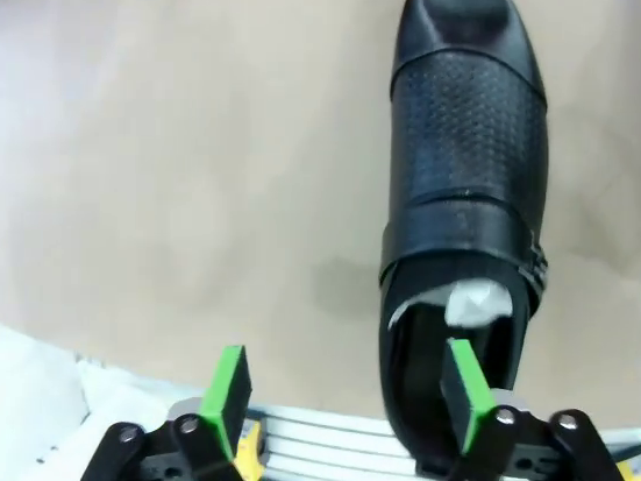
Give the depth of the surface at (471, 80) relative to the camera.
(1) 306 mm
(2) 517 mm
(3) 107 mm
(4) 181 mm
(4) 181 mm
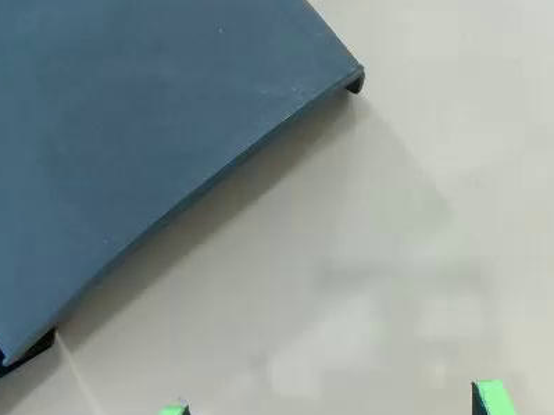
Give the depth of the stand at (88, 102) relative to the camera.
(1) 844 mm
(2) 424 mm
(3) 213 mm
(3) 213 mm
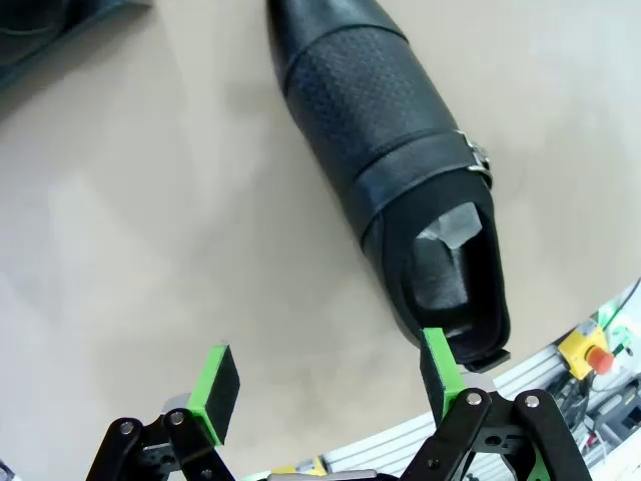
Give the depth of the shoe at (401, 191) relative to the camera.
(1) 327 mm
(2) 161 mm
(2) 161 mm
